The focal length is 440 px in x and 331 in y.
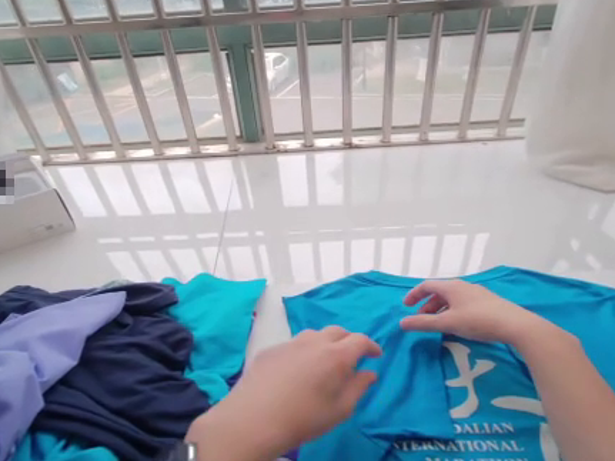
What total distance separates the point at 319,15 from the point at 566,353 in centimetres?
89.6

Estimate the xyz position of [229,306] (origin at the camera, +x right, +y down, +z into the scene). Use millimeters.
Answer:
(-93, 116, 531)

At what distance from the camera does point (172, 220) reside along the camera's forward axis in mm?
1422

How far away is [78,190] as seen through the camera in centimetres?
126.6

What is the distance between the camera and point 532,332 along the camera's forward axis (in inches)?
14.62

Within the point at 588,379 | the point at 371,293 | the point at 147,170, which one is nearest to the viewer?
the point at 588,379

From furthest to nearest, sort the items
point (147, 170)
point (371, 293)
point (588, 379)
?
point (147, 170)
point (371, 293)
point (588, 379)

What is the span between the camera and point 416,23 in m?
0.919

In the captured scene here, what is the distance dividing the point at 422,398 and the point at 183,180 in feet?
3.338

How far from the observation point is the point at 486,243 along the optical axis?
4.712 ft

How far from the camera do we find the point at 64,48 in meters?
0.915

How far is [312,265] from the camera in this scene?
5.095ft

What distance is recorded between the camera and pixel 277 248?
150.6 cm

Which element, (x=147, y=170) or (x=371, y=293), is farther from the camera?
(x=147, y=170)

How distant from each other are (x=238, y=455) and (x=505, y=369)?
0.970 ft

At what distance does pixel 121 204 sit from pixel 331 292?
1012mm

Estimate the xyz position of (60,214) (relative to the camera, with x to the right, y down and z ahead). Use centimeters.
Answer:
(-48.4, -4.2, 84.2)

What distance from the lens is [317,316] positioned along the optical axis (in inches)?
20.63

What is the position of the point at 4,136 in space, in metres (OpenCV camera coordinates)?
(-0.745, -0.305, 1.023)

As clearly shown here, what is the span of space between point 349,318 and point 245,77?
840 mm

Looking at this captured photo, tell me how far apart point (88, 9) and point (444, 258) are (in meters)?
1.375
